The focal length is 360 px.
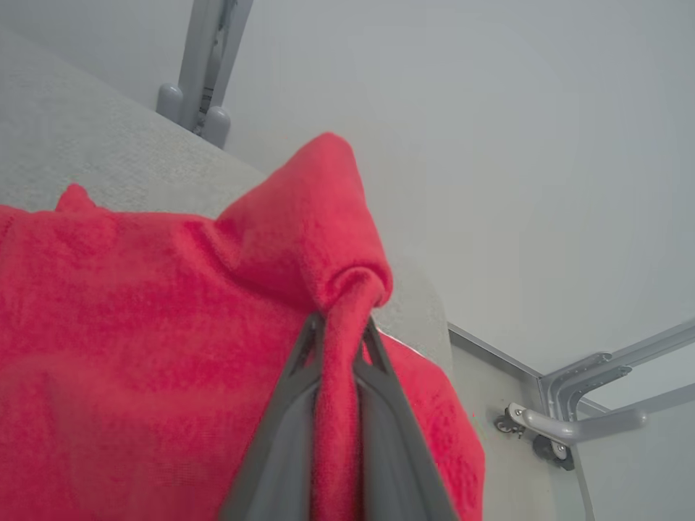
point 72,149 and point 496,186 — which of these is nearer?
point 72,149

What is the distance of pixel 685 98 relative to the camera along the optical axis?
0.474m

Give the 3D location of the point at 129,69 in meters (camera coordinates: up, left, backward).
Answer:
(0.284, 0.325, -0.532)

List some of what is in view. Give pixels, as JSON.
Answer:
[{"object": "garment", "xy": [88, 347]}]

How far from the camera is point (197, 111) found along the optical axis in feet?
1.889

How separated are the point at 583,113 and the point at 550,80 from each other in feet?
0.223

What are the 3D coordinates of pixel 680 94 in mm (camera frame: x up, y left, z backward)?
(214, -429, -472)

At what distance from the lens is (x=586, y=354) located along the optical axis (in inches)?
30.72

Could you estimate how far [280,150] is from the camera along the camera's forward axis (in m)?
0.596

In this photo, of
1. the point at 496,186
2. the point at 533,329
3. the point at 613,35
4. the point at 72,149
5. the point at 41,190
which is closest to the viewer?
the point at 41,190

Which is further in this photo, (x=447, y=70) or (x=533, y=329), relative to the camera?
(x=533, y=329)

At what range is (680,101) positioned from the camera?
477 mm

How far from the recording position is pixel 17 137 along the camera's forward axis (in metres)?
0.242

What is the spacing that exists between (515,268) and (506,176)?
185mm

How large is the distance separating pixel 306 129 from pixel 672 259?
2.132ft

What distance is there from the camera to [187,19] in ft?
1.614

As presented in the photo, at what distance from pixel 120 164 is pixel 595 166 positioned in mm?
607

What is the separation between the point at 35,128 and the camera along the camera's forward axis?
0.257 metres
